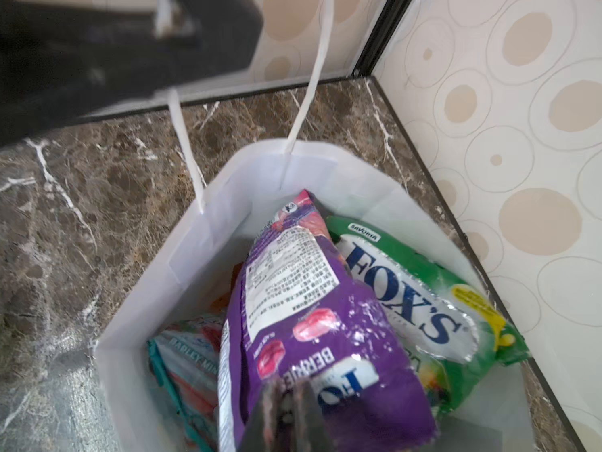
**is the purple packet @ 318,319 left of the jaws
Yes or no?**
No.

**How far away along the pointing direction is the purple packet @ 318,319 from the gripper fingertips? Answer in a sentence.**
In the gripper's forward direction, the gap from the tips to the purple packet @ 318,319 measures 2.3 cm.

